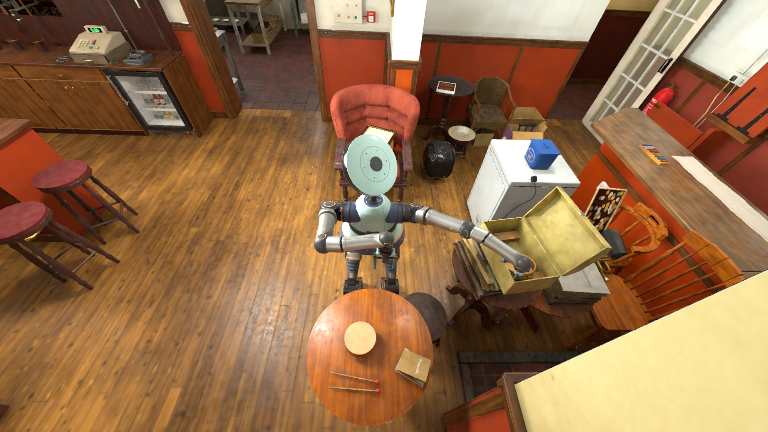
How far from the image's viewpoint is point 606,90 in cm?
393.4

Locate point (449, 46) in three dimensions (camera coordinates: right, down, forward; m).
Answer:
(0.798, -2.064, 3.357)

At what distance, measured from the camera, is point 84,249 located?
7.848 ft

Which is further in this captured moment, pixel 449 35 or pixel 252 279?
pixel 449 35

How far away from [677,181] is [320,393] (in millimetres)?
2786

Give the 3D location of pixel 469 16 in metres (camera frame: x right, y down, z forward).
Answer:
(0.972, -2.268, 3.134)

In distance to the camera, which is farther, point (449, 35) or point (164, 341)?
point (449, 35)

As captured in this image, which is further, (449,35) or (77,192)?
(449,35)

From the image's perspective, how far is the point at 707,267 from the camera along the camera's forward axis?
69.61 inches

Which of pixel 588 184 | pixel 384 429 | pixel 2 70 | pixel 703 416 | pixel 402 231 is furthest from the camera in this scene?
pixel 2 70

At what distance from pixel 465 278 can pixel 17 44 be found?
532.9 cm

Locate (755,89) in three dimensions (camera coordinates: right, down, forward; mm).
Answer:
(3320, -1130, 2463)

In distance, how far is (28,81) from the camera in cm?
309.5

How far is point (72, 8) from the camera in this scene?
298.9cm

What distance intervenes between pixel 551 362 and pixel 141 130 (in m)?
5.140

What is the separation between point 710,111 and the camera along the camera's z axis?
9.415 ft

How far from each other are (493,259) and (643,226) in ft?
5.281

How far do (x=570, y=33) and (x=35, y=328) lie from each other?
5.827 meters

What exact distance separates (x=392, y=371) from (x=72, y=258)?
305.6 cm

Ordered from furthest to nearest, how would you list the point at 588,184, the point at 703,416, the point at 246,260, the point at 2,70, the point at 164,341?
1. the point at 2,70
2. the point at 588,184
3. the point at 246,260
4. the point at 164,341
5. the point at 703,416

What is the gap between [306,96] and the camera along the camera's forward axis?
14.971 ft

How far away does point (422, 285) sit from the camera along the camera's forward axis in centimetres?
244.3

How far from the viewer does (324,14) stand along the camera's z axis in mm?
3102
